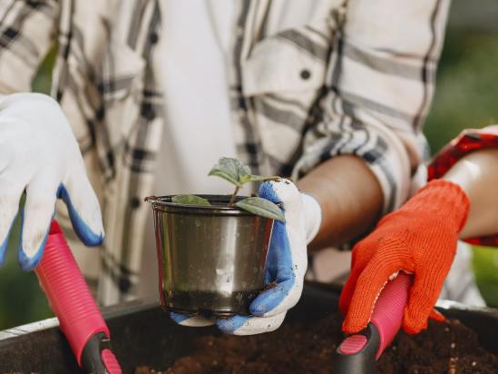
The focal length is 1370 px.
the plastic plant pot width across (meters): 0.11
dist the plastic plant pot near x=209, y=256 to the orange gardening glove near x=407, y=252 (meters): 0.23
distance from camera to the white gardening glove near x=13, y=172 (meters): 1.12
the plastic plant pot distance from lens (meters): 1.08
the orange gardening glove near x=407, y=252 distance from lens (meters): 1.23
